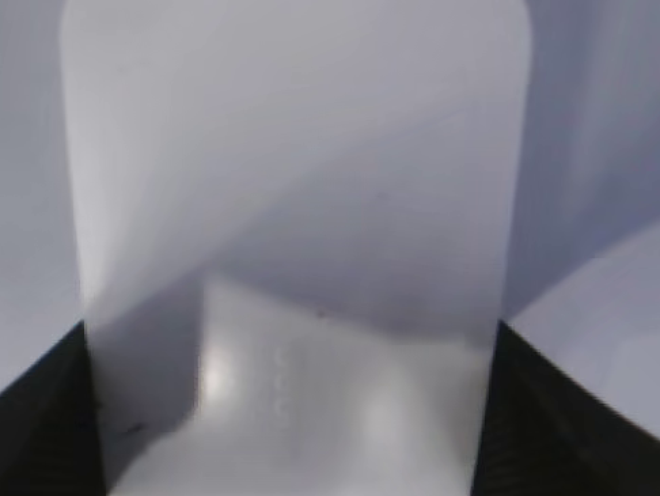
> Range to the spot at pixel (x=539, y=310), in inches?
Approx. 5.0 inches
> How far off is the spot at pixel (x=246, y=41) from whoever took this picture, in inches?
Approx. 3.3 inches
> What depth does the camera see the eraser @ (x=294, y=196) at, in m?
Approx. 0.093 meters
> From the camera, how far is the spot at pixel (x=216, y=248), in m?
Approx. 0.095 meters
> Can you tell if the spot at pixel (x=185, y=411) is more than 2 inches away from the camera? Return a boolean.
True
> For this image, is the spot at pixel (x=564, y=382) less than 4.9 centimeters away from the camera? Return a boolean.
False
